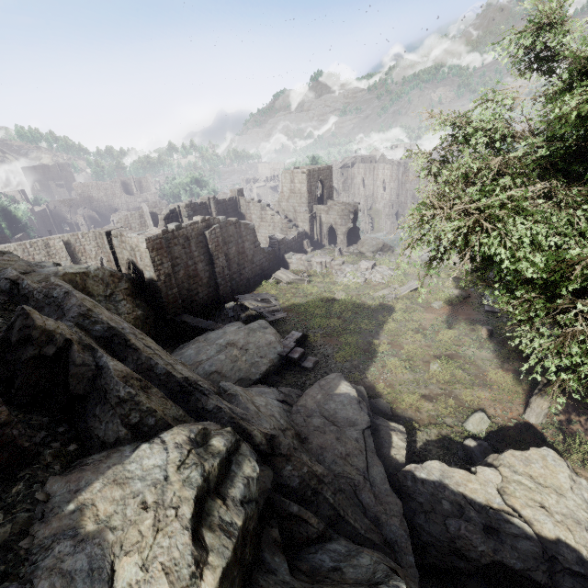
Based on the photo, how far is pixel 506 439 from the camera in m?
10.8

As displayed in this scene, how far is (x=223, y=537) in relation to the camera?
13.0 ft

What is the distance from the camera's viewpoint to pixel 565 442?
10.3m

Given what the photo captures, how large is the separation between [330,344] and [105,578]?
15079 millimetres

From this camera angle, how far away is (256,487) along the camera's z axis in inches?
196

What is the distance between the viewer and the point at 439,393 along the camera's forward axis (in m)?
13.2

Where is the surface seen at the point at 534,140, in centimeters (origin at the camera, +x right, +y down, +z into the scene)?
(629, -403, 769)

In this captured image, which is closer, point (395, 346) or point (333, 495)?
point (333, 495)

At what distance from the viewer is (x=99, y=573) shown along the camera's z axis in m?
3.53

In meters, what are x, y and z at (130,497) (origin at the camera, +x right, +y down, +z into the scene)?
(-2.40, 2.98, 4.30)

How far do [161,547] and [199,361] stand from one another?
1231cm

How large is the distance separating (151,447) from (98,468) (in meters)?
0.79

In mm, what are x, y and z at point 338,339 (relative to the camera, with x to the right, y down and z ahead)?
(2757, 2813, 18188)

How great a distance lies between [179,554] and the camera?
3646 mm

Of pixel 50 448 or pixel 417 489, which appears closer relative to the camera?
pixel 50 448

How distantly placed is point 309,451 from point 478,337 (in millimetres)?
12364

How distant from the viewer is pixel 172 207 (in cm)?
3097

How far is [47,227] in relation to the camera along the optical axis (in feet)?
256

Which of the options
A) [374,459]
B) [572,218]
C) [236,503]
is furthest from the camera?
[374,459]

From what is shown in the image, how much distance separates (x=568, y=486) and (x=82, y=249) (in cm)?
4366

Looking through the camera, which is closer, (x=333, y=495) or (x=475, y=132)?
(x=333, y=495)

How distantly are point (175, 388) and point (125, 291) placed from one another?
38.3ft

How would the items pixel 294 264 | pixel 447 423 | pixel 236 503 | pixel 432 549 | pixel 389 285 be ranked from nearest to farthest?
pixel 236 503 < pixel 432 549 < pixel 447 423 < pixel 389 285 < pixel 294 264
